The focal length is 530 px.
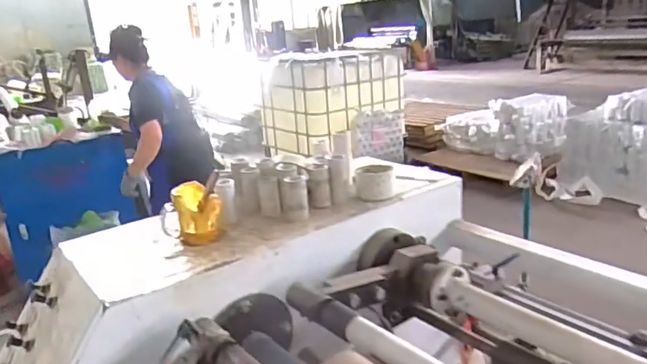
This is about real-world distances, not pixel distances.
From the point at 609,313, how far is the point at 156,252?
0.81 metres

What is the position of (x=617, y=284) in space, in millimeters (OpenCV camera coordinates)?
(508, 178, 911)

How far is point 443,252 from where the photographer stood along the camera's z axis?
1.16m

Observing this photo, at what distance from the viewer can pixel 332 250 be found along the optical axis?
38.83 inches

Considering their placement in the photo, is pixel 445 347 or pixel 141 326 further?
pixel 445 347

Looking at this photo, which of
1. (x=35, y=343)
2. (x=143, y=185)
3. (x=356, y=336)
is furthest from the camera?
(x=143, y=185)

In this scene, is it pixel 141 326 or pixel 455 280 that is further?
pixel 455 280

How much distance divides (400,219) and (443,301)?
0.21m

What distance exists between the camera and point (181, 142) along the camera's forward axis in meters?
2.34

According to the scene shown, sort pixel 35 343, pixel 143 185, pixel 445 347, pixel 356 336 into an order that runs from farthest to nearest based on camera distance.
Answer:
pixel 143 185
pixel 445 347
pixel 35 343
pixel 356 336

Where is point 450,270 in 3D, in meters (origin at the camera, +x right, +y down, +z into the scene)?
(0.224, 0.157, 0.930)

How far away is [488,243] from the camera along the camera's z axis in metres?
1.11

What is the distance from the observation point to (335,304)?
0.83 metres

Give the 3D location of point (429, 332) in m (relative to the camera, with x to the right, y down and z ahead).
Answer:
(0.240, 0.341, 1.190)

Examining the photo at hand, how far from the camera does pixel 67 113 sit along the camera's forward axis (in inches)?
104.11

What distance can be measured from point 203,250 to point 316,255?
204 mm

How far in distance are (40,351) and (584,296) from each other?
37.03 inches

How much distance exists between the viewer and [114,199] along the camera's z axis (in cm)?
257.5

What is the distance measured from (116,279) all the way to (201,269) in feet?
0.46

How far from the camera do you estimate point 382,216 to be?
41.31 inches

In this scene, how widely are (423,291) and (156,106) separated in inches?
66.49

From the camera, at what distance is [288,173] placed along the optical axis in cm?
104.8

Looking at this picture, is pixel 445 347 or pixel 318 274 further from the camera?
pixel 445 347
